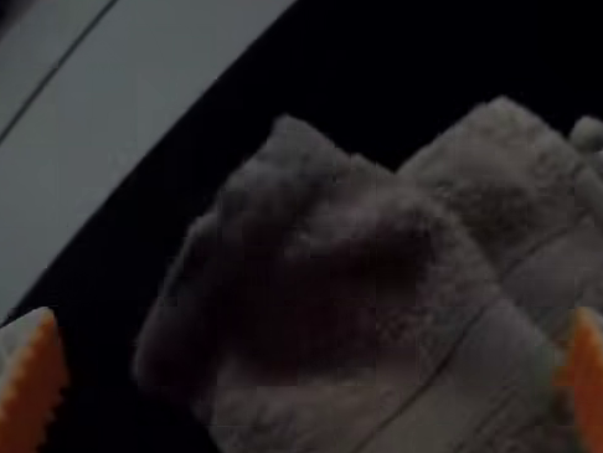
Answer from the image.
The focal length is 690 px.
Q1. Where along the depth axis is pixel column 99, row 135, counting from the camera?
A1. I'd estimate 39.5 centimeters.

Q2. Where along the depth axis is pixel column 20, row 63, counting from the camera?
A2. I'd estimate 59.8 centimeters.

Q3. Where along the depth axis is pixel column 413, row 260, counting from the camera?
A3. I'd estimate 15.3 centimeters.

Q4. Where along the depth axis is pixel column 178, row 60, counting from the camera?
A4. I'd estimate 37.1 centimeters.

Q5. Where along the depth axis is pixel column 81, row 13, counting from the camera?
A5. I'd estimate 53.8 centimeters.

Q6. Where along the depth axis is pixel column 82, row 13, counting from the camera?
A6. I'd estimate 53.3 centimeters.

